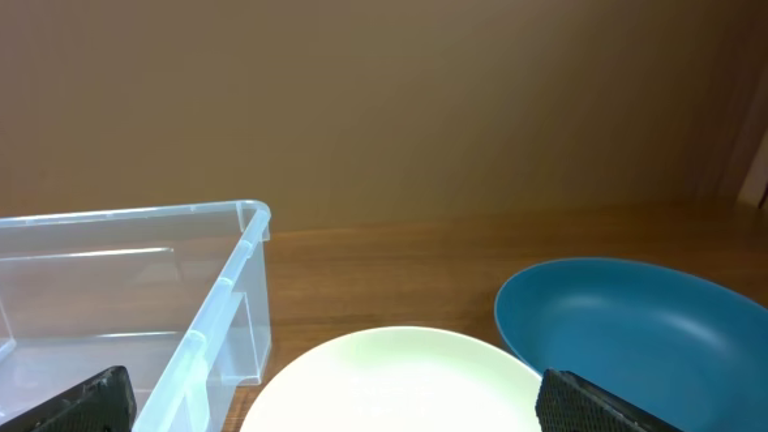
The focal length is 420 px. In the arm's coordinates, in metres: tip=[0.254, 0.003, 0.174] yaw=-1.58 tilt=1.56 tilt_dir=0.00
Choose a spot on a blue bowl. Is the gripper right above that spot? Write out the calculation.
Blue bowl: at (630, 324)
Where the gripper would land: below the image
Offset right in the image: about 0.240 m
Offset up in the image: about 0.241 m
Image right, in the arm's axes = (cos(yaw), sin(yaw)) = (cos(-1.58), sin(-1.58)) = (-0.009, -1.000)
Image up, in the arm's axes = (-sin(yaw), cos(yaw)) = (1.000, -0.009)
Move = offset right * image right + offset up * image up = 0.240 * (-0.009, -1.000) + 0.241 * (1.000, -0.009) = (0.239, -0.242) m
Target = tip + move = (0.254, 0.003) + (0.239, -0.242) = (0.493, -0.239) m
Distance to move = sqrt(0.239^2 + (-0.242)^2) = 0.340 m
Lined up (within 0.02 m)? 0.340 >= 0.02, so no
